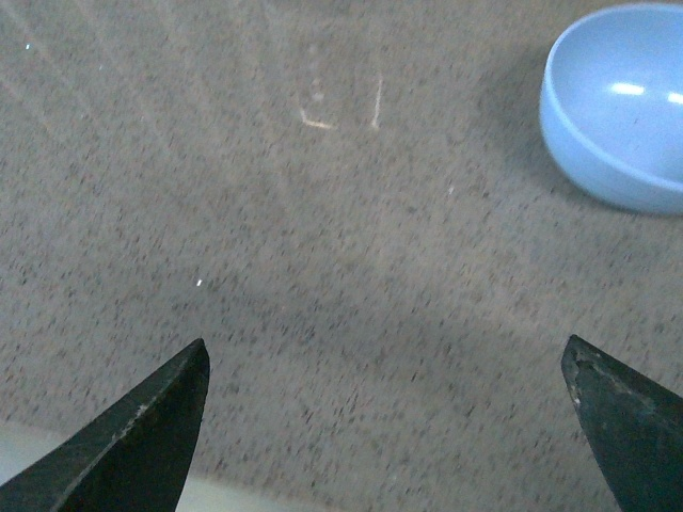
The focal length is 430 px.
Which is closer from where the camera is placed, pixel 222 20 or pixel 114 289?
pixel 114 289

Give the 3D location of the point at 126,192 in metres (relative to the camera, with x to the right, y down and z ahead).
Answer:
(-0.139, -0.045, 0.275)

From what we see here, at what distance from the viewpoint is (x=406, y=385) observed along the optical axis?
0.213 metres

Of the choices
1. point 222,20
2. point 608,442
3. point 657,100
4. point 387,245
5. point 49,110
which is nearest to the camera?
point 608,442

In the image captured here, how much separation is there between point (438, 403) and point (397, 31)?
0.280 metres

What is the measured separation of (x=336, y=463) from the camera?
19.9 cm

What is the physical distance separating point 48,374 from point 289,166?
18.1 cm

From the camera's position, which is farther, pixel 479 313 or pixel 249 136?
pixel 249 136

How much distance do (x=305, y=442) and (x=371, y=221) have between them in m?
0.128

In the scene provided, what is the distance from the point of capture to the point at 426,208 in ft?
0.846

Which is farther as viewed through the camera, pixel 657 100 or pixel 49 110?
pixel 49 110

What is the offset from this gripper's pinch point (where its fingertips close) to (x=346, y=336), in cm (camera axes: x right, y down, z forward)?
(-0.6, 1.8, 12.4)

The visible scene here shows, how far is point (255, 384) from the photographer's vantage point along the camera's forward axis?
21.7cm

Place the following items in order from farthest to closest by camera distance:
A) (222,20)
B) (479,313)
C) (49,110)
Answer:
(222,20), (49,110), (479,313)

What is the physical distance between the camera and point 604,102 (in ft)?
0.903

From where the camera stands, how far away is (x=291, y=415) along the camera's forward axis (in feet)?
0.687

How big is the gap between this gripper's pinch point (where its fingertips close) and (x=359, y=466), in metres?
0.122

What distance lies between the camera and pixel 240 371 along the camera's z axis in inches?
8.67

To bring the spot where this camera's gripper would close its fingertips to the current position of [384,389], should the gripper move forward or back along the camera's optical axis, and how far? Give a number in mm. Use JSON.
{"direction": "forward", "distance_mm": 111}

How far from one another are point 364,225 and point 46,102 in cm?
26.2

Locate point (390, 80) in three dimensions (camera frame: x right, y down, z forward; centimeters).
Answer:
(3.6, -13.3, 30.9)

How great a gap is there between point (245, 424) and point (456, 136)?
218mm

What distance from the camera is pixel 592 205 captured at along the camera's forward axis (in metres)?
0.253

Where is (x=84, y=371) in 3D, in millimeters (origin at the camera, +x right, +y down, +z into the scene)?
(-136, 58, 224)

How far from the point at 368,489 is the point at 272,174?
0.620 ft

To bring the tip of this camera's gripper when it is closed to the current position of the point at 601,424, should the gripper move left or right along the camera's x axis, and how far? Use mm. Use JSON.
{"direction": "right", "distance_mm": 44}

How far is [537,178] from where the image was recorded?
0.264 meters
